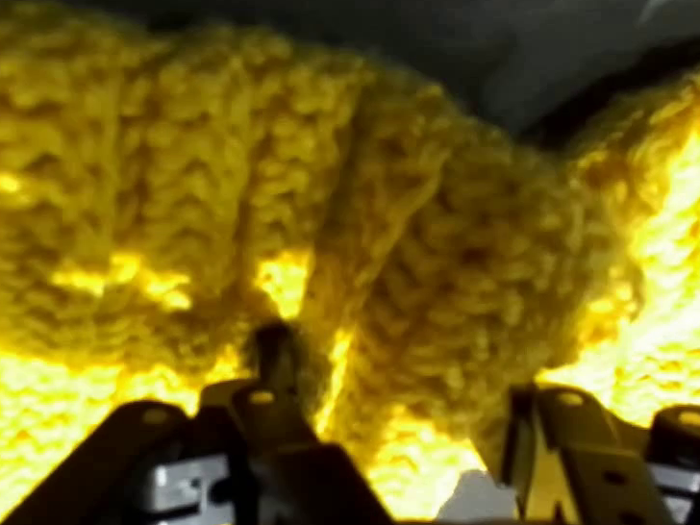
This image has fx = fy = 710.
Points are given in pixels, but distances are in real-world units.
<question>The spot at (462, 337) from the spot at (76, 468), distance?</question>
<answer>Approx. 7.8cm</answer>
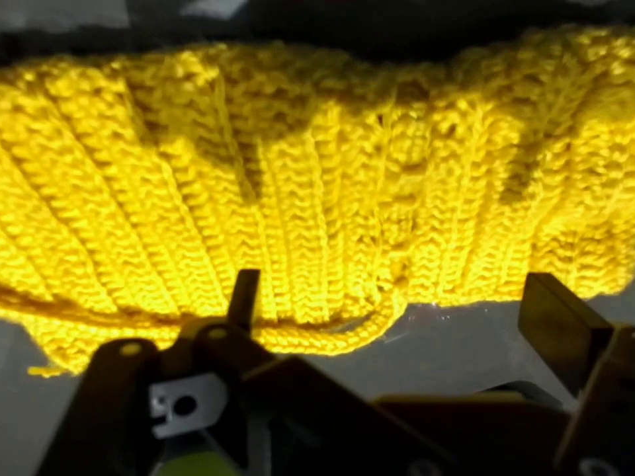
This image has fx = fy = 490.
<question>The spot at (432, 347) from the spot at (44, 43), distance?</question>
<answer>Approx. 28.5cm</answer>
